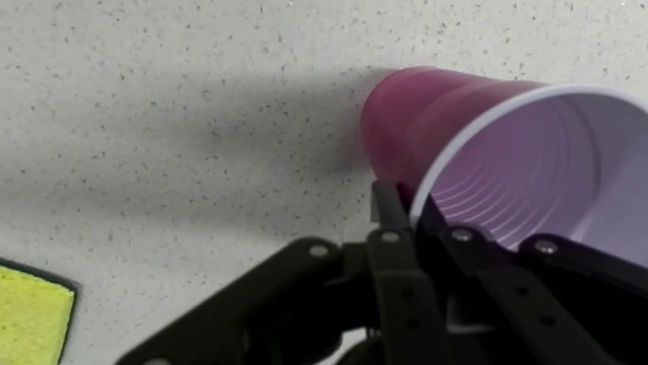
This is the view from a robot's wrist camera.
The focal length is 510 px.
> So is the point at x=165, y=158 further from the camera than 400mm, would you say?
No.
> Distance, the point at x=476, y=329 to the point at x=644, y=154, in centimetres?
11.5cm.
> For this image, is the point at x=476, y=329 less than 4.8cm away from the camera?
No.
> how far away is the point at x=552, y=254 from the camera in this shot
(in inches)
4.7in.
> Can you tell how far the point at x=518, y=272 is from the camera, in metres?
0.106m.
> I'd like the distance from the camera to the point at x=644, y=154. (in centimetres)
17.6cm.
